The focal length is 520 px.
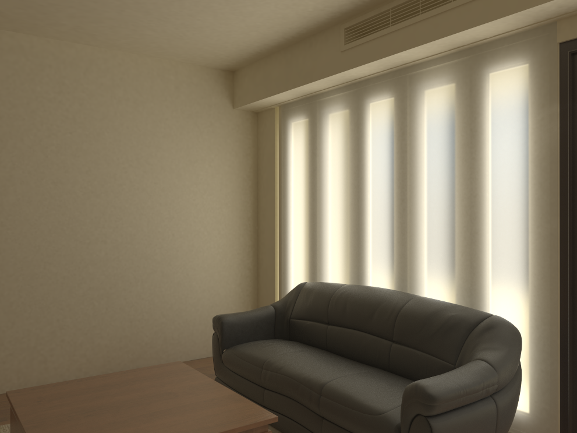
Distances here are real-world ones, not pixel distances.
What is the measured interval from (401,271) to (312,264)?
1.11m

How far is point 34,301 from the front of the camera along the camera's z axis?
4.41m

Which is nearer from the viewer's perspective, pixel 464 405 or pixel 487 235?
pixel 464 405

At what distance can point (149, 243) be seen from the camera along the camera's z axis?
4.99 m

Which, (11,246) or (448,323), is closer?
(448,323)

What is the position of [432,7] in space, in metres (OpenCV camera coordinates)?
(0.94, -1.36, 3.35)

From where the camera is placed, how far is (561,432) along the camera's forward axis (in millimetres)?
2989

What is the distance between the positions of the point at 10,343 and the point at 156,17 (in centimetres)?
292

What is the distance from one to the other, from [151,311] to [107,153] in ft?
5.11

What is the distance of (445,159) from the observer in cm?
362

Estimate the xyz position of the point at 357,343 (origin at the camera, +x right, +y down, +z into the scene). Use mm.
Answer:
(493, 910, 3708)

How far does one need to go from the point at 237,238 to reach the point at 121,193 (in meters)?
1.31

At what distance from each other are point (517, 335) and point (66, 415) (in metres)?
2.47

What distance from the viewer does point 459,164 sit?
11.6 feet

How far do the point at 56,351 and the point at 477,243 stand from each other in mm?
3593

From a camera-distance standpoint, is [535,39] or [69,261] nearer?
[535,39]

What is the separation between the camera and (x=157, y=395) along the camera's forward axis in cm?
284

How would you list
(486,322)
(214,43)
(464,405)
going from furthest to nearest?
1. (214,43)
2. (486,322)
3. (464,405)

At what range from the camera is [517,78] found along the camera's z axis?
3.18m

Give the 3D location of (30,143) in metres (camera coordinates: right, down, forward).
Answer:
(-2.19, -0.62, 4.39)

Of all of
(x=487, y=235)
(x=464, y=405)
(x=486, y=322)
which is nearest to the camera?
(x=464, y=405)

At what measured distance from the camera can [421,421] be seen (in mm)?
2506

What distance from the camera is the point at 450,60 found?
3.58m
